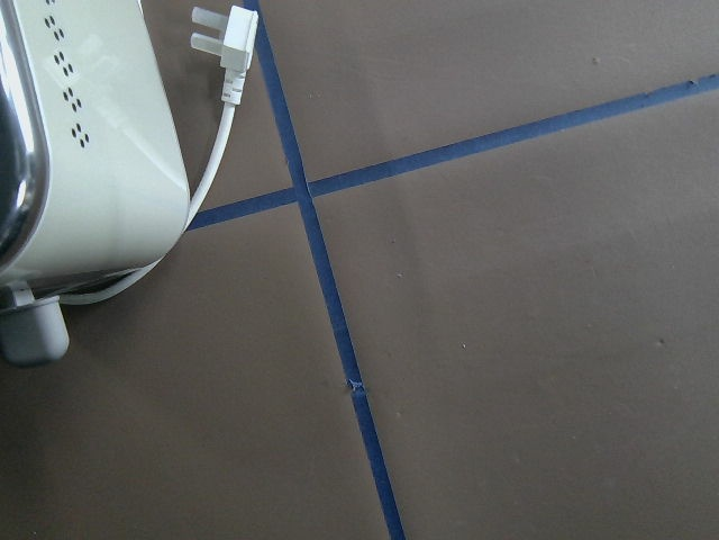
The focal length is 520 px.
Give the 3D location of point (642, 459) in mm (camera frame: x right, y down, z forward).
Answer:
(193, 128, 357)

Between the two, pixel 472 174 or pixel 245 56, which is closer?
pixel 245 56

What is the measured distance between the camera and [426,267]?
0.347 m

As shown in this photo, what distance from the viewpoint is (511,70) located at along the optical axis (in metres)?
0.341

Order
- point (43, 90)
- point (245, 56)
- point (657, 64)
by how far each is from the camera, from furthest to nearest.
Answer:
point (657, 64), point (245, 56), point (43, 90)

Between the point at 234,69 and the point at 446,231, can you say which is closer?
the point at 234,69

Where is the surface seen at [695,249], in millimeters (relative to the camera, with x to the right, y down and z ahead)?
(225, -16, 349)

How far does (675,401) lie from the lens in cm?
35.5

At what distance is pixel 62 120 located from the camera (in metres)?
0.184

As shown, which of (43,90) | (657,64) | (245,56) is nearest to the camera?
(43,90)

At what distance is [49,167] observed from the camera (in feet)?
0.575

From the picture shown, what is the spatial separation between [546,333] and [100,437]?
12.10 inches

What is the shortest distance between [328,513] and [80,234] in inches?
9.81

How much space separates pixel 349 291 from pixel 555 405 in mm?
159

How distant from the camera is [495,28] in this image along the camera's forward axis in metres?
0.339

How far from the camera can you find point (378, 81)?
1.116ft

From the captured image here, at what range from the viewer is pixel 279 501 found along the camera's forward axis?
1.163 ft

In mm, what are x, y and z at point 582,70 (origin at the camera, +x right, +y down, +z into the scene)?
(146, -133, 342)

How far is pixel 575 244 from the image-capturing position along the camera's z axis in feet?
1.142

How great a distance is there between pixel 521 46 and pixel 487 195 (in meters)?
0.099

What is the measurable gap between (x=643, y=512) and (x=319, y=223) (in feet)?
0.976

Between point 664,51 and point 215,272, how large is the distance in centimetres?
33.0

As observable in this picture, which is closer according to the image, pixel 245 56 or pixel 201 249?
pixel 245 56
